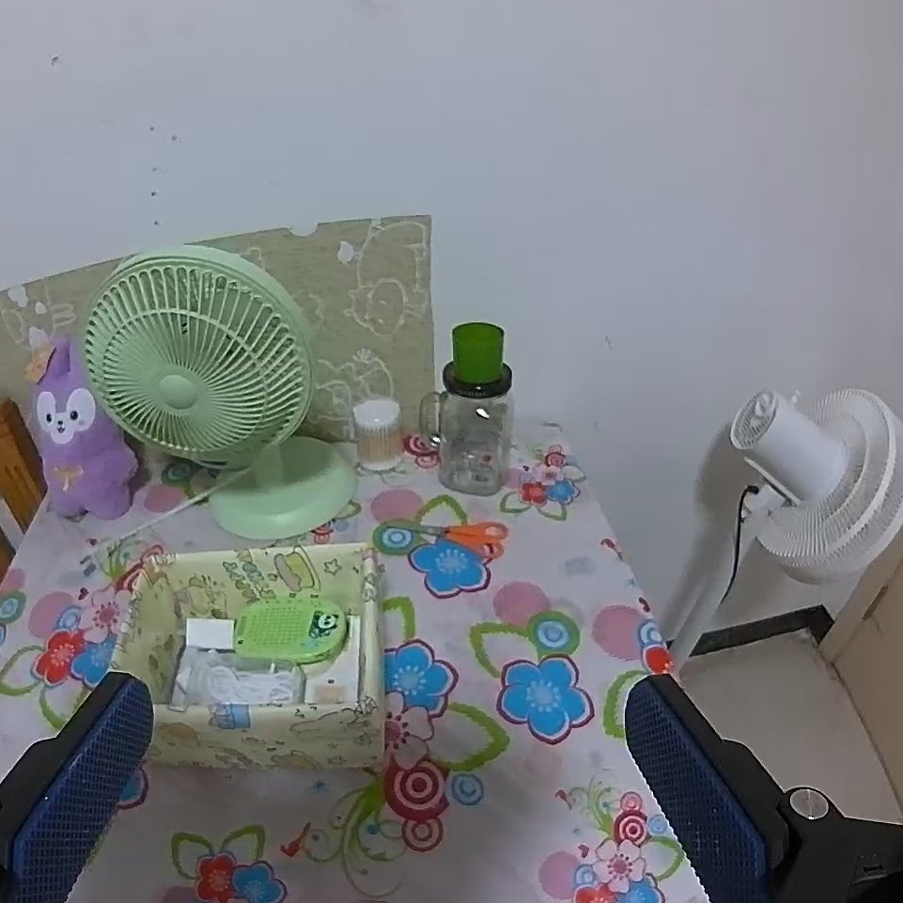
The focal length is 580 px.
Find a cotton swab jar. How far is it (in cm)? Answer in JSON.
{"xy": [376, 433], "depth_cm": 66.5}
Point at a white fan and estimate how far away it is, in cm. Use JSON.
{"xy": [825, 483], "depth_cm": 61.4}
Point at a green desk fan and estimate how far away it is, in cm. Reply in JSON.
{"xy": [205, 370], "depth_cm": 44.2}
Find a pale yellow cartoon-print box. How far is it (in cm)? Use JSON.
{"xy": [271, 741], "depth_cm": 37.8}
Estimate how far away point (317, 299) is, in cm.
63.8
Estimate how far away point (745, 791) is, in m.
0.069
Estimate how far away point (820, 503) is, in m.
0.625
